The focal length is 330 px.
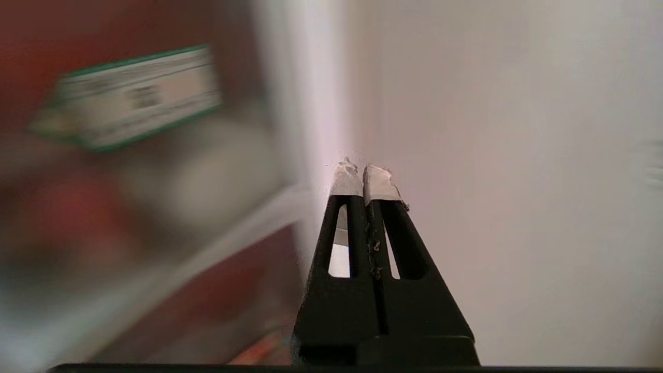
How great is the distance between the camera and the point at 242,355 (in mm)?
875

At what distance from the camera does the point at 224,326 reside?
2.674 feet

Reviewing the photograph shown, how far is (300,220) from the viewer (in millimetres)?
844

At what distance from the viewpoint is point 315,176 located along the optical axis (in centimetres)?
78.2

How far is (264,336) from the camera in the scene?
923 mm

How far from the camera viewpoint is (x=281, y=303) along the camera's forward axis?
3.005 feet

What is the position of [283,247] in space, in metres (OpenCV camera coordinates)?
(-0.129, 0.154, 0.844)

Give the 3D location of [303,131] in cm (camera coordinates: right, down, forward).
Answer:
(-6.7, -11.9, 72.3)

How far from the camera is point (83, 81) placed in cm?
39.2

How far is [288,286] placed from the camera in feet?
2.981

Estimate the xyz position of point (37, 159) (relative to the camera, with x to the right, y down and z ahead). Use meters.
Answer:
(-0.346, -0.032, 0.381)

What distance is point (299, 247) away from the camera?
87.7cm
